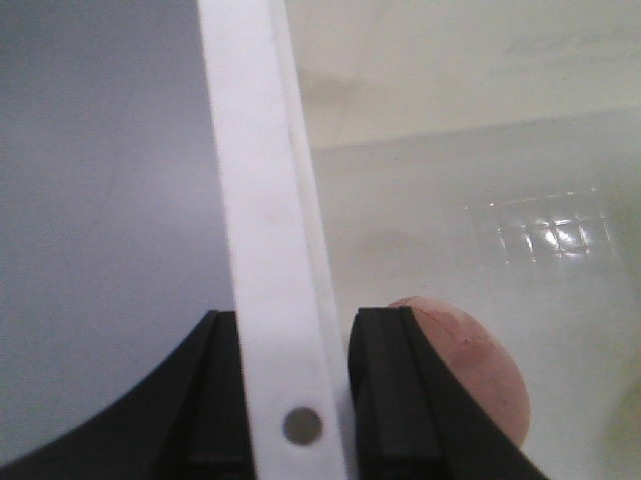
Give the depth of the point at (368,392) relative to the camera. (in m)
approximately 0.083 metres
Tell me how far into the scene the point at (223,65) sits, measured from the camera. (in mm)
approximately 102 millimetres
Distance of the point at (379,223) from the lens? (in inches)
approximately 12.8 inches
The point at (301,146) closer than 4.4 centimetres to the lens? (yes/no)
no
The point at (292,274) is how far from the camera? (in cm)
approximately 8.8 centimetres
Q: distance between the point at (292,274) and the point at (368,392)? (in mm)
approximately 24 millimetres
